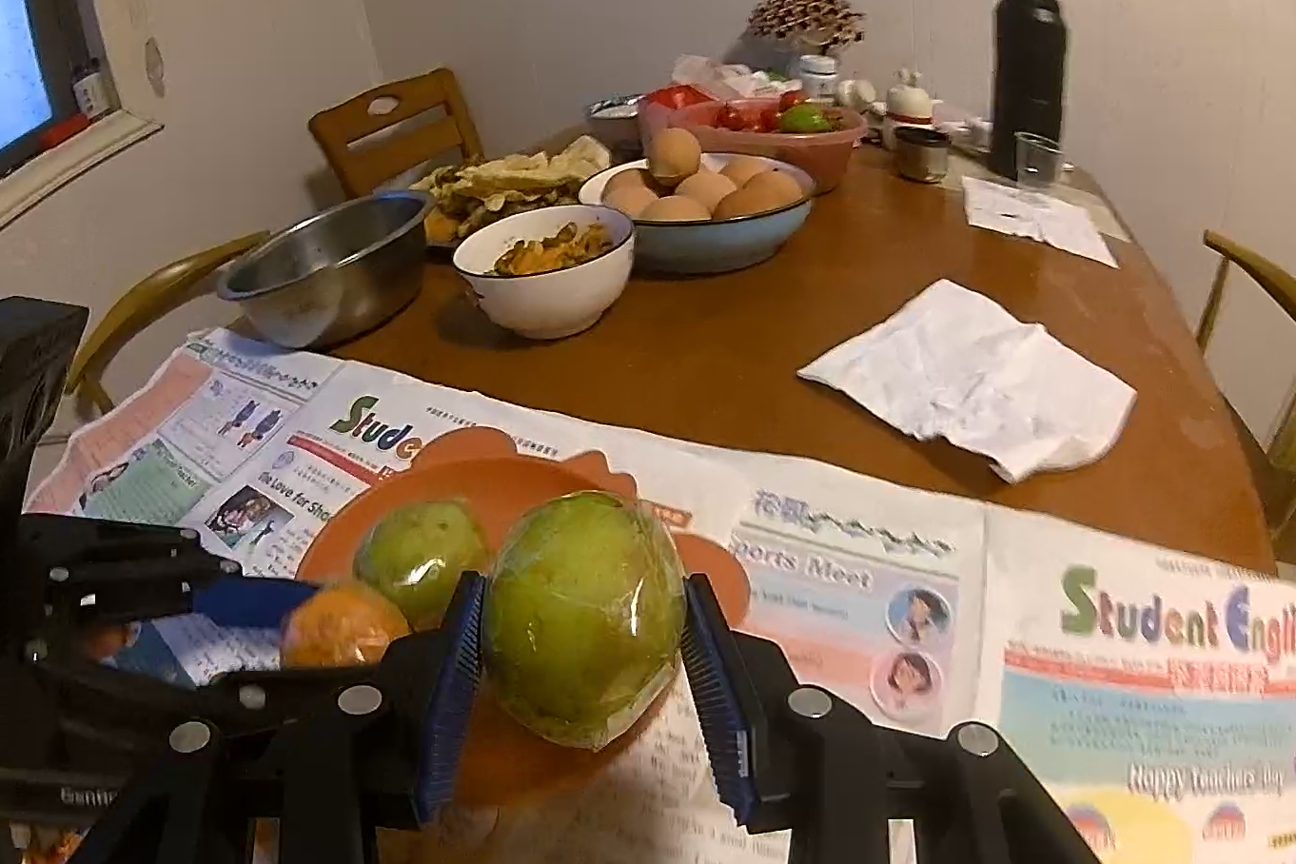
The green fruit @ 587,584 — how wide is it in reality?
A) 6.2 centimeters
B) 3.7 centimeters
B)
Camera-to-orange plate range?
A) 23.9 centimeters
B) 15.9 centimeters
B)
